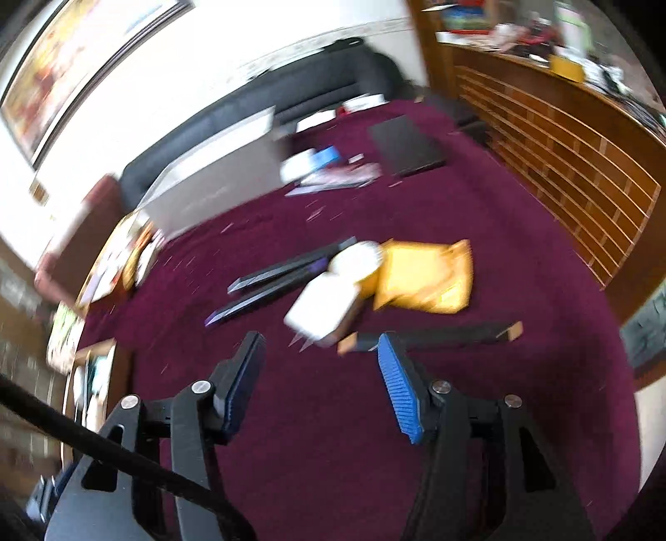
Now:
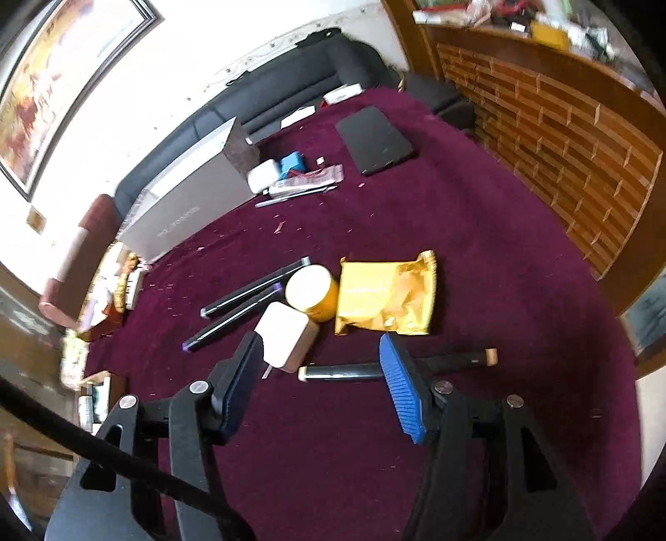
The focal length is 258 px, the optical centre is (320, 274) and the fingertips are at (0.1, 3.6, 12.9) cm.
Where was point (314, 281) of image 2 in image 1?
[362, 257]
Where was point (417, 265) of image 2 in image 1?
[455, 250]
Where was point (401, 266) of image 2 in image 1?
[441, 251]
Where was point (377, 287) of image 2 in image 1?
[418, 268]
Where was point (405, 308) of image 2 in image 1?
[443, 288]
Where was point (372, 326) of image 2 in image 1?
[410, 304]
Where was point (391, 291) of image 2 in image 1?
[431, 272]
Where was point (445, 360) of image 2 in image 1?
[477, 333]
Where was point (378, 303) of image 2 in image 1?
[419, 281]
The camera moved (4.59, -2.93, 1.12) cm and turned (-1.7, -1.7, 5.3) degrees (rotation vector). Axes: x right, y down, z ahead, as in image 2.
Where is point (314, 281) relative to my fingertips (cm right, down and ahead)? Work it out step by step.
Match in image 1: (362, 257)
Lens distortion: small
Without the rotation = (362, 257) rotated by (1.7, 1.7, -5.3) degrees = (368, 245)
Shift in x = 368 - 314 = 54 px
Pixels from centre = 368 - 320 = 48 px
Depth = (focal length · move right - pixels from centre · move ahead) / shift = (258 · 4.59 - 48 · 1.12) / 54 = (1184.22 - 53.76) / 54 = 1130.46 / 54 = 20.9 cm
Right of the camera = (x - centre x) · depth / focal length = (314 - 320) · 20.9 / 258 = -0.5 cm
Down from the camera = (y - centre y) · depth / focal length = (281 - 274) · 20.9 / 258 = 0.6 cm
From the fingertips = (right, down, depth) - fingertips = (-0.5, 0.6, 20.9) - (0.1, 3.6, 12.9) = (-0.6, -3.0, 8.0) cm
If I closed now, would that point be between the fingertips? no
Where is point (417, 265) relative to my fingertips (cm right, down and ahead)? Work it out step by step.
Match in image 1: (455, 250)
Lens distortion: too large to triangulate
Depth by eye ≈ 18.4 cm
Right of the camera ≈ 7.3 cm
Down from the camera ≈ -0.7 cm
From the fingertips = (right, down, depth) - fingertips = (7.3, -0.7, 18.4) - (0.1, 3.6, 12.9) = (7.2, -4.3, 5.5) cm
If I closed now, would that point be between the fingertips? no
